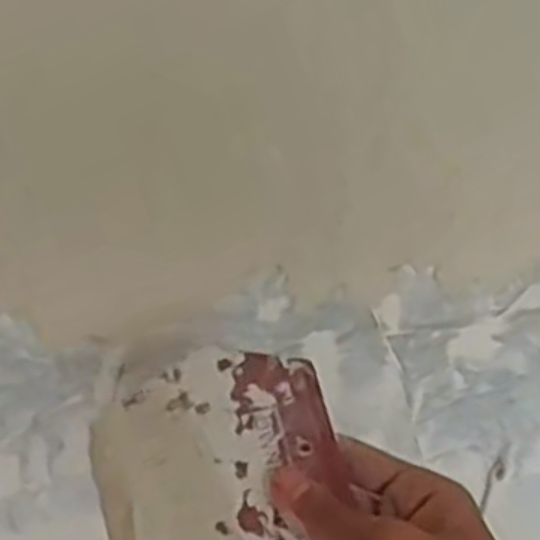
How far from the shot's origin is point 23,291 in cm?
45.5

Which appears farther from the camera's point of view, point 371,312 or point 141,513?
point 371,312

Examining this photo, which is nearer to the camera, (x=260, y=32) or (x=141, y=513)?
(x=141, y=513)

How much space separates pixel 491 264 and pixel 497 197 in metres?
0.04

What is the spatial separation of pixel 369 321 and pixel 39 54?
0.22 meters

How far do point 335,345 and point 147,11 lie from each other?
0.20 m

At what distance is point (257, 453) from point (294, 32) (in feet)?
0.61

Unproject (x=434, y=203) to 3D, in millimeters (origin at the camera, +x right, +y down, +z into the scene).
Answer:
(82, -34, 478)

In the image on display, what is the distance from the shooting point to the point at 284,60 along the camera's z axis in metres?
0.42

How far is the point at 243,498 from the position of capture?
36.6 centimetres

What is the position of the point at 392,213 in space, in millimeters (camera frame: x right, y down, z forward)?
(61, -28, 474)

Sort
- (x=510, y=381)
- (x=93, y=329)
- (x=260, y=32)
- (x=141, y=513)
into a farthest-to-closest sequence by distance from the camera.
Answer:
(x=510, y=381)
(x=93, y=329)
(x=260, y=32)
(x=141, y=513)

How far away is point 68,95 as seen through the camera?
41.0 cm

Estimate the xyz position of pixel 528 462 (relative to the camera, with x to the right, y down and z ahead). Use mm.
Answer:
(150, 112, 557)

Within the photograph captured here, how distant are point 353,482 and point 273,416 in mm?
41

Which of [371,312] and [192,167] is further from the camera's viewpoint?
[371,312]

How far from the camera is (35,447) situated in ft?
1.63

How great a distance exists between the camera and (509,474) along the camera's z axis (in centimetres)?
55.9

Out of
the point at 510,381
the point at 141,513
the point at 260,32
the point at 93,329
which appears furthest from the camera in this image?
the point at 510,381

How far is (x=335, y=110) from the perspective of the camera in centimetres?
43.7

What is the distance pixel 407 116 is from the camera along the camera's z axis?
455 mm

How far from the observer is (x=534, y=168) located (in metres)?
0.48

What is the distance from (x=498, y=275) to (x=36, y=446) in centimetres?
26.2
